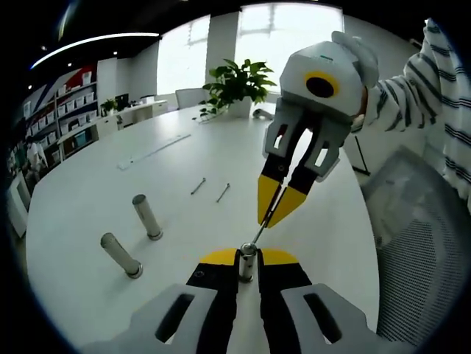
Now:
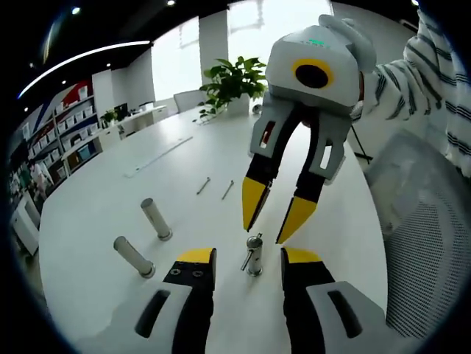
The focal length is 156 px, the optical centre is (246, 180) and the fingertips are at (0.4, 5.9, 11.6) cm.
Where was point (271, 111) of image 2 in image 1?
[284, 115]
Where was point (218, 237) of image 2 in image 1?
[211, 240]
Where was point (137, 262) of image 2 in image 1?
[124, 261]
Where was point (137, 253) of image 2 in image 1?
[125, 251]
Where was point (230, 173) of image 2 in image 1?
[227, 176]
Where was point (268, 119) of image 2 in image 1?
[281, 122]
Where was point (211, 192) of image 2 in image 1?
[206, 194]
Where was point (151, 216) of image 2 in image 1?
[142, 213]
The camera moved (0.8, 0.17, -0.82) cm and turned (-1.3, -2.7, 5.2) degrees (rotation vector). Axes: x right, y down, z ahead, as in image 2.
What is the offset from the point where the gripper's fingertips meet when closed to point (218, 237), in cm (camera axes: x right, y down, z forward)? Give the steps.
Match in image 1: (211, 240)
Lens distortion: small
Without the rotation = (211, 240) rotated by (1.3, 2.7, -5.2) degrees = (224, 238)
Parallax in x = 224 − 218 = 6 px, too small to triangulate
Depth ≈ 20.1 cm
Right of the camera ≈ -3.8 cm
Down from the camera ≈ 7.8 cm
Offset = (right, down, depth) − fingertips = (-3.8, 7.8, 20.1) − (0.4, 5.9, 11.6) = (-4.2, 1.9, 8.5) cm
Between the fingers? no
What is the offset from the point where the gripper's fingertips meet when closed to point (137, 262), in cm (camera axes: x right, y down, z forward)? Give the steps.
Match in image 1: (124, 261)
Lens distortion: too large to triangulate
Depth ≈ 12.8 cm
Right of the camera ≈ -12.5 cm
Down from the camera ≈ 9.4 cm
Offset = (right, down, depth) − fingertips = (-12.5, 9.4, 12.8) − (0.4, 5.9, 11.6) = (-12.9, 3.5, 1.2) cm
Between the fingers? no
